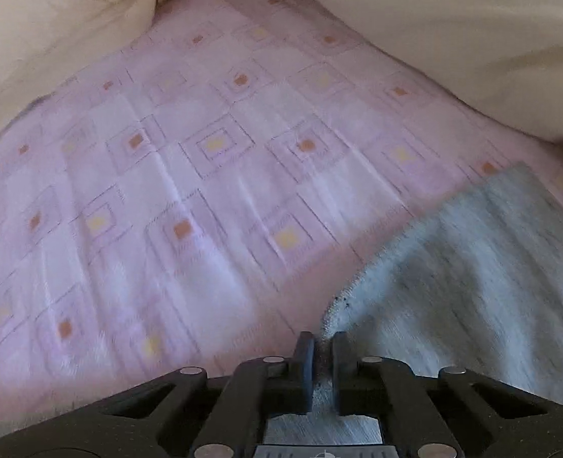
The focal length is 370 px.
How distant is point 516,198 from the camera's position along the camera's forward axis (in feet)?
0.563

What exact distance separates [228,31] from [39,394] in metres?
0.281

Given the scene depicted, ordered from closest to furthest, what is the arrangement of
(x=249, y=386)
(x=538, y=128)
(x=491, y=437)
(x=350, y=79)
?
(x=491, y=437)
(x=249, y=386)
(x=538, y=128)
(x=350, y=79)

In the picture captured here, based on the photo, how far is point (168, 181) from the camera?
0.680 ft

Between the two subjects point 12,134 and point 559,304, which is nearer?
point 559,304

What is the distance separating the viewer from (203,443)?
2.33 inches

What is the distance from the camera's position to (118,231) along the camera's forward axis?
7.64 inches

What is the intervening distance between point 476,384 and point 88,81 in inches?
12.90

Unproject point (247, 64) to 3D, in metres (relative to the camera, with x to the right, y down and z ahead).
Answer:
(-0.026, -0.116, 0.255)

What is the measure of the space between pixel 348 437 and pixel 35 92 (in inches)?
13.53

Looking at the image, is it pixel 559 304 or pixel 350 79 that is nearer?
pixel 559 304

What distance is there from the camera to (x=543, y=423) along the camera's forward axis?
0.175 ft

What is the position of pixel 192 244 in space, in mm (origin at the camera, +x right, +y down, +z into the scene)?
(-43, 7, 185)

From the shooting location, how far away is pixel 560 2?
153 millimetres

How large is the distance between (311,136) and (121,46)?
0.682ft

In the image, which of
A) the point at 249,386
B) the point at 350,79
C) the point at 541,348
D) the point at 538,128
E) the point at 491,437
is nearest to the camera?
the point at 491,437

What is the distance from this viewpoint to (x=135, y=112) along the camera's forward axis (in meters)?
0.242

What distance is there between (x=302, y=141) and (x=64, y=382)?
0.177 meters

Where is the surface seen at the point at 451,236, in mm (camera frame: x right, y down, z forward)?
(76, 2, 162)

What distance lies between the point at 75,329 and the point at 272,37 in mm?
240

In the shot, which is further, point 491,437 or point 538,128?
point 538,128

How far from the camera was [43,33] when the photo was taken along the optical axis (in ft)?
0.859

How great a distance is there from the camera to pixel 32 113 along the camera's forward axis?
0.266 m
